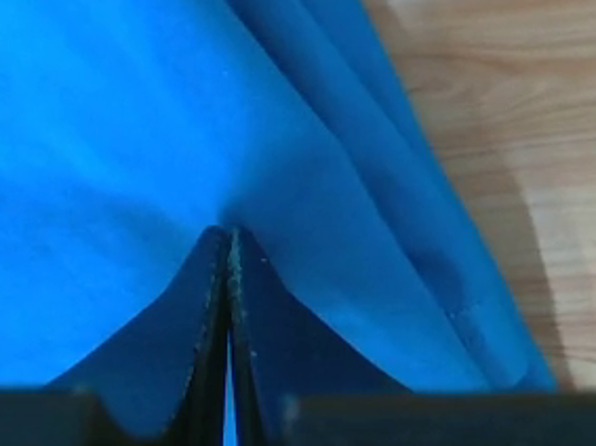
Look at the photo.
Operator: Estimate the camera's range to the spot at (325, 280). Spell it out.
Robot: fourteen centimetres
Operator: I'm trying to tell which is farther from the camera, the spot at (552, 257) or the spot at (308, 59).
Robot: the spot at (552, 257)
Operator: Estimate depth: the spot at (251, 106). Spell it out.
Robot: thirteen centimetres
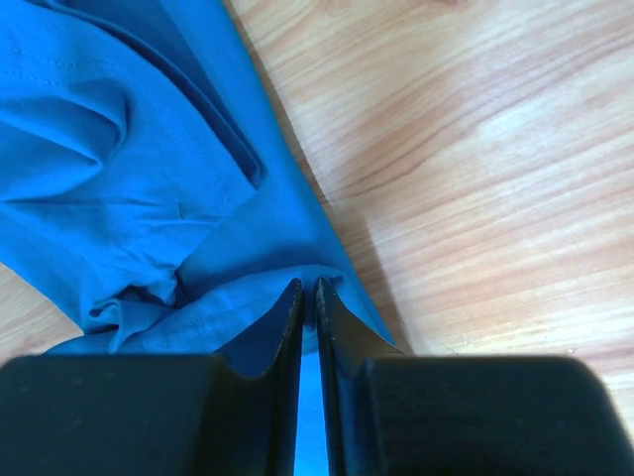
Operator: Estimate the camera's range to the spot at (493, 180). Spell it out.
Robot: fourteen centimetres
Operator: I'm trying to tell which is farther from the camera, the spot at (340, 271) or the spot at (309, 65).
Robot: the spot at (340, 271)
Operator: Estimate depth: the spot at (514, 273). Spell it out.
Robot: sixteen centimetres
